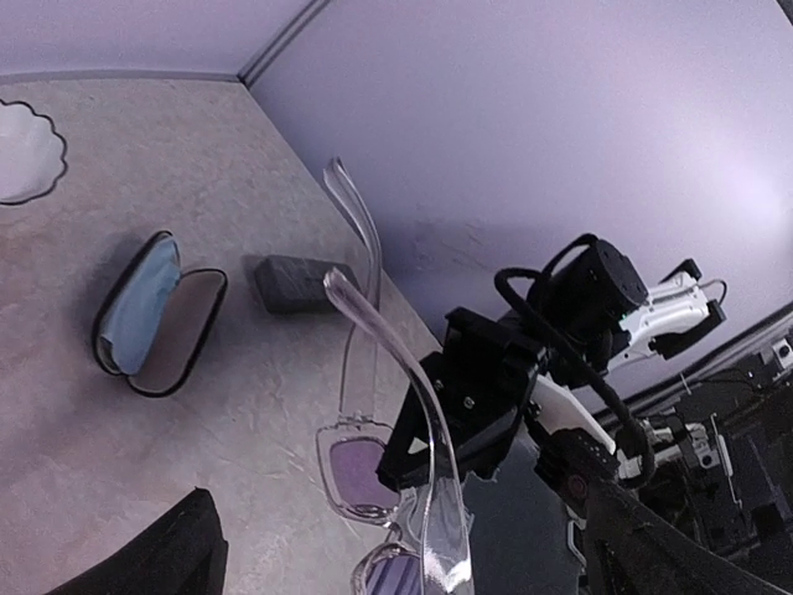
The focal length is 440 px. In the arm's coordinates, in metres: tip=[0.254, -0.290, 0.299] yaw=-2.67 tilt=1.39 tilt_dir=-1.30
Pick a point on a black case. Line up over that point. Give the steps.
Black case: pixel (191, 309)
Where the gripper would land: (112, 577)
Offset right in the image: about -0.017 m (as if seen from straight overhead; perspective puts the point's pixel right of the landing spot)
Offset up in the image: about 0.250 m
Image right, in the arm's axes = (cos(yaw), sin(yaw)) = (cos(-2.67), sin(-2.67)) = (-0.891, -0.454)
Image up, in the arm's axes = (-sin(yaw), cos(yaw)) = (0.454, -0.891)
Move = offset right * image right + offset up * image up = -0.017 * (-0.891, -0.454) + 0.250 * (0.454, -0.891) = (0.129, -0.215) m
New position = tip + move = (0.254, -0.290) + (0.129, -0.215) = (0.383, -0.505) m
Length of the move = sqrt(0.129^2 + (-0.215)^2) = 0.251 m
Already lined up (within 0.02 m)? 0.251 >= 0.02, so no
